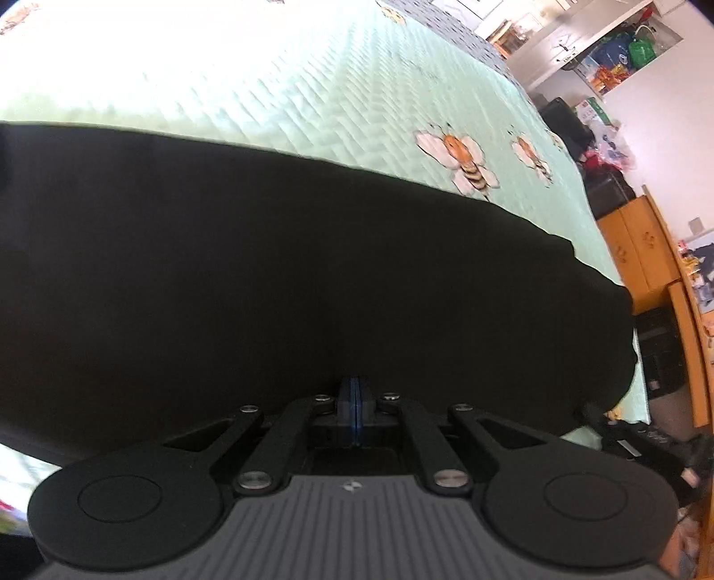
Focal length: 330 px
Range to point (263, 156) in millimeters?
Answer:
173 mm
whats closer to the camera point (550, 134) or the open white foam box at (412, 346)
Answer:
open white foam box not found
Where in the image do you see a mint-green quilt, and how far from the camera (in millimeters)?
Answer:
(246, 80), 196 mm
